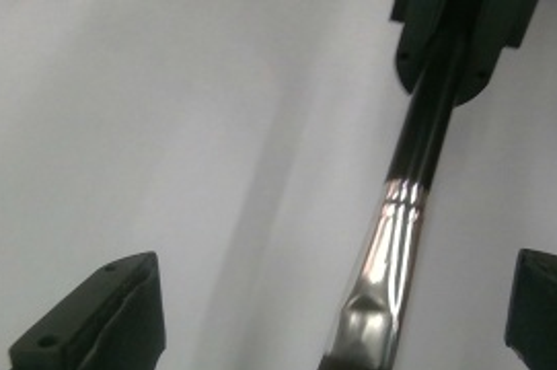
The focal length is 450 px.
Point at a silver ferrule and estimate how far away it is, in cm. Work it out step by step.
Location: (362, 344)
Edge pixels: (357, 363), (417, 184)
Size in the image = sqrt((417 - 357)**2 + (363 - 184)**2) = 189 px
Physical size ~ 4.5 cm
Depth = focal length * physical size / size in the image = 450 * 4.5 / 189 = 10.7 cm
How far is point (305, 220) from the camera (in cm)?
18.6
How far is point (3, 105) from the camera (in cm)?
19.3
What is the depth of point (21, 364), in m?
0.061
